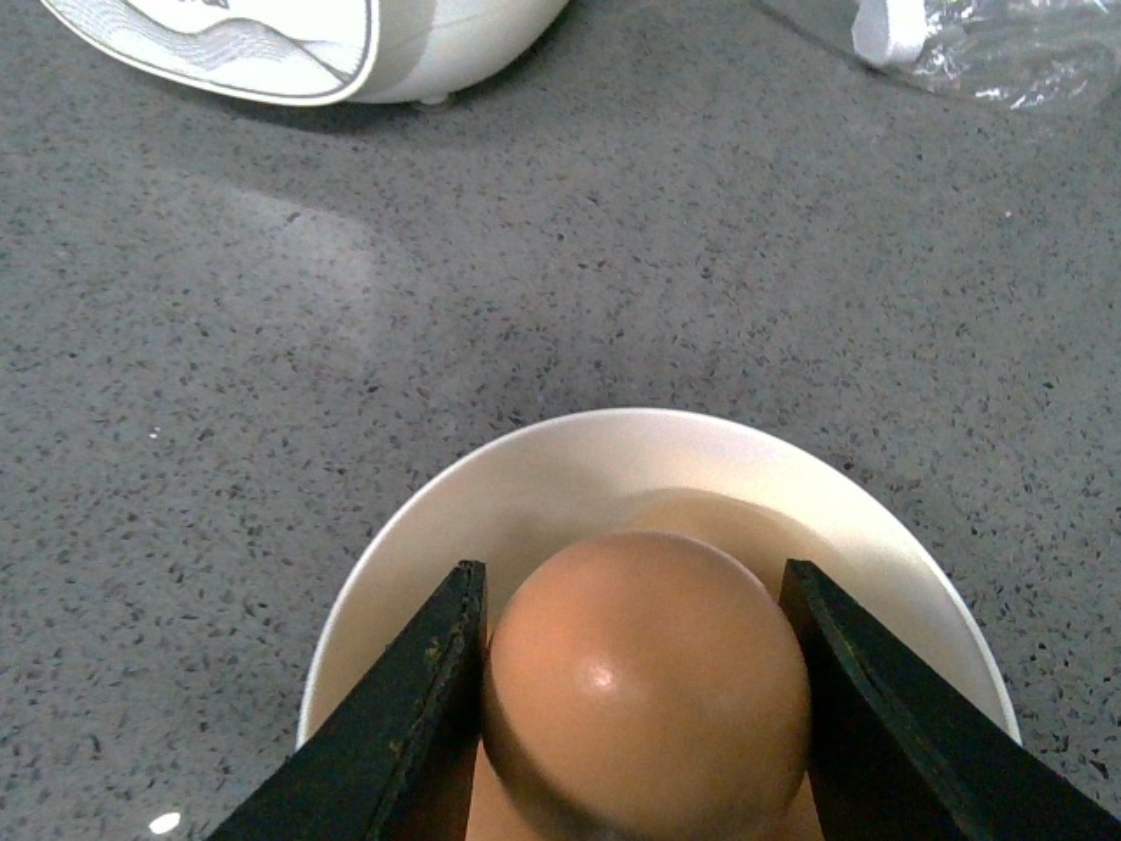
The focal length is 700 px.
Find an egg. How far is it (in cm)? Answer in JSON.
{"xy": [648, 684], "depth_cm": 7.3}
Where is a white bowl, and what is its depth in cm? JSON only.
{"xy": [557, 482], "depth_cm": 14.7}
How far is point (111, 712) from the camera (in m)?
0.158
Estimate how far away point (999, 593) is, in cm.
17.5
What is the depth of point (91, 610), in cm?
17.0
